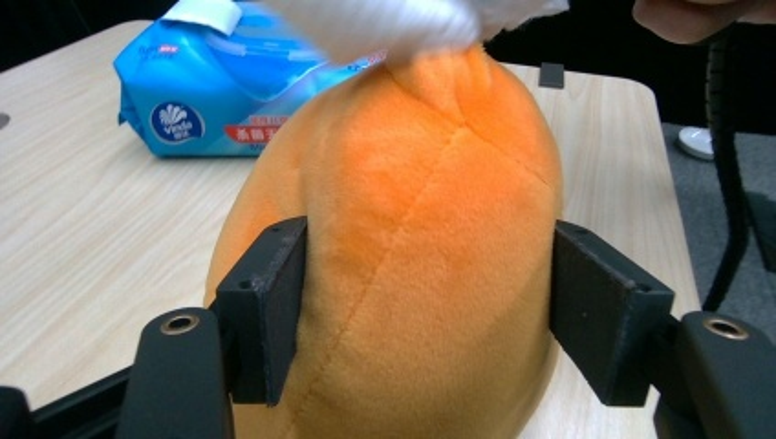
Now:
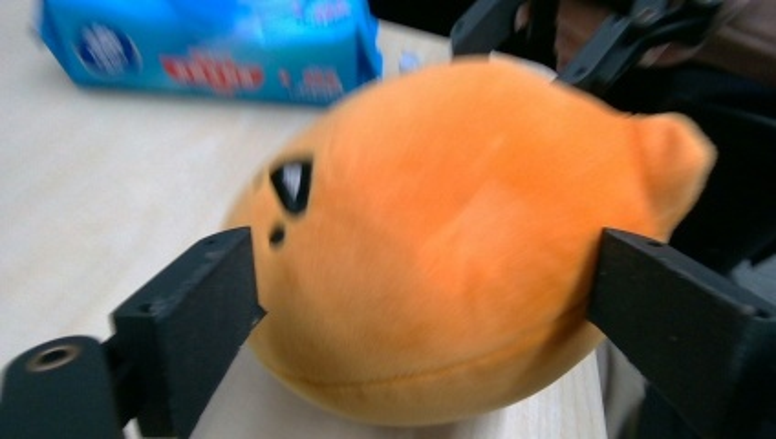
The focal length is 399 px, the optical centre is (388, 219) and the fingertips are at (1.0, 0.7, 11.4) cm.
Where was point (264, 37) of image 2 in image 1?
[316, 89]
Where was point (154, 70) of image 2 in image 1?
[220, 138]
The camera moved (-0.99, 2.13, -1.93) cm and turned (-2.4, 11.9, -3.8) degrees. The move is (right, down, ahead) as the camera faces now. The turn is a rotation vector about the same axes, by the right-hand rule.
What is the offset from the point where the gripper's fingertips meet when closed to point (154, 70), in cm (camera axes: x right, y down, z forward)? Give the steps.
Same point in image 1: (220, 138)
Lens distortion: small
Corrected for the turn = (220, 138) rotated by (2.4, -11.9, 3.8) degrees = (116, 94)
Shift in x = 116 - 154 = -38 px
Pixels from centre = 116 - 388 = -272 px
Depth = (focal length · move right - pixels from centre · move ahead) / shift = (399 · (-0.99) - (-272) · (-1.93)) / (-38) = (-395.01 - 524.96) / (-38) = -919.97 / (-38) = 24.2 cm
Right of the camera ≈ -14.3 cm
Down from the camera ≈ -9.2 cm
From the fingertips = (right, down, depth) - fingertips = (-14.3, -9.2, 24.2) - (1.0, 0.7, 11.4) = (-15.3, -9.9, 12.8) cm
Would closing now pinch that exact spot? no
